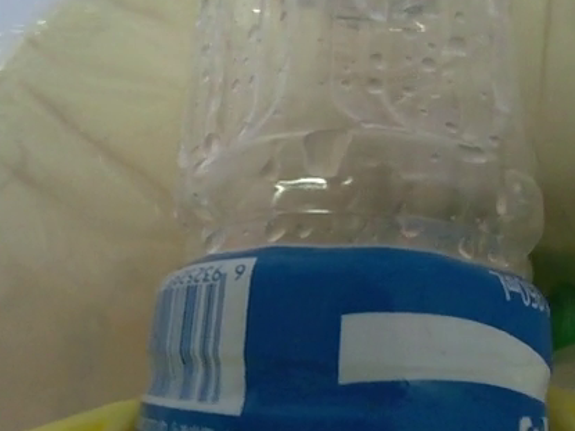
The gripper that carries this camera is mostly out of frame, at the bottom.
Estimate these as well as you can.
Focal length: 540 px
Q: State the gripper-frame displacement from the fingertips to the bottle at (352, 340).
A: 0.1 inches right, 1.2 inches up and 0.6 inches back in the gripper frame.
